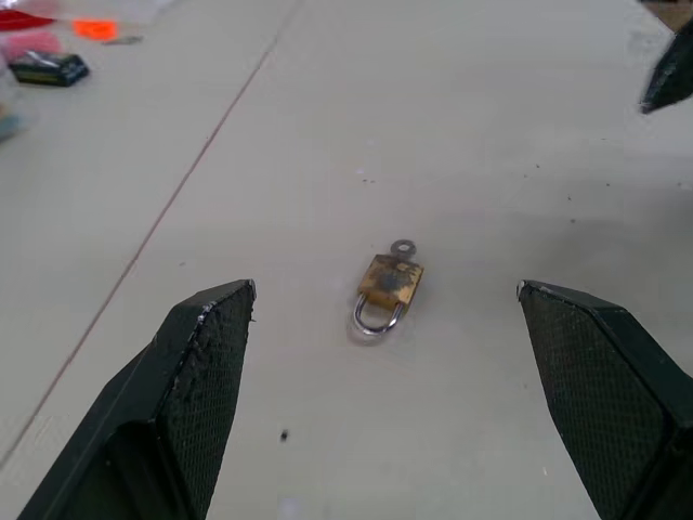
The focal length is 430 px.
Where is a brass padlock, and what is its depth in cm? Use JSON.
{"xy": [391, 281], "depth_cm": 18.2}
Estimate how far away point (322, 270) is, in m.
0.193
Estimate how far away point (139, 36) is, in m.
0.389
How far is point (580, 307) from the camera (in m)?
0.078
